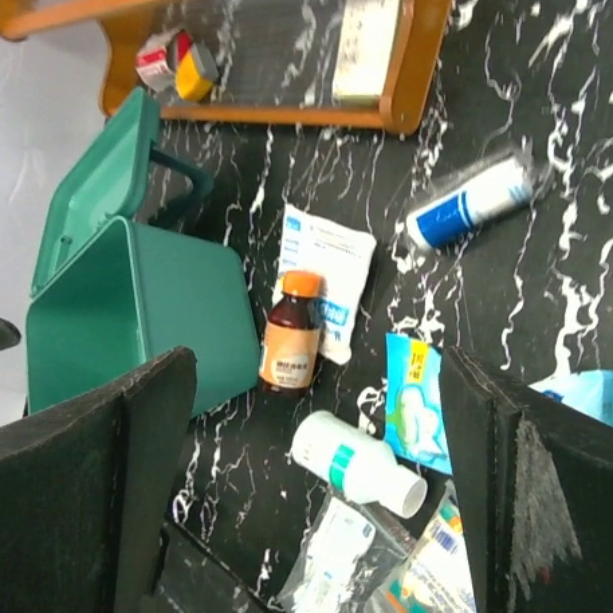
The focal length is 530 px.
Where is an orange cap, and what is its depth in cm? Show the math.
Pixel: (298, 283)
Endpoints: (283, 284), (321, 284)
Size in pixels = 321 - 283 = 38 px
Actual size ~ 2.9 cm
Depth = focal length * actual size / size in pixels = 530 * 2.9 / 38 = 40.4 cm
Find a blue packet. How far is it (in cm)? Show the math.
Pixel: (415, 435)
Endpoints: (407, 336), (419, 463)
Size in pixels = sqrt((419 - 407)**2 + (463 - 336)**2) = 128 px
Actual size ~ 9.0 cm
Depth = focal length * actual size / size in pixels = 530 * 9.0 / 128 = 37.3 cm
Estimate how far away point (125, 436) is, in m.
0.096
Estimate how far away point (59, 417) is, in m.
0.089
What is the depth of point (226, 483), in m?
0.504
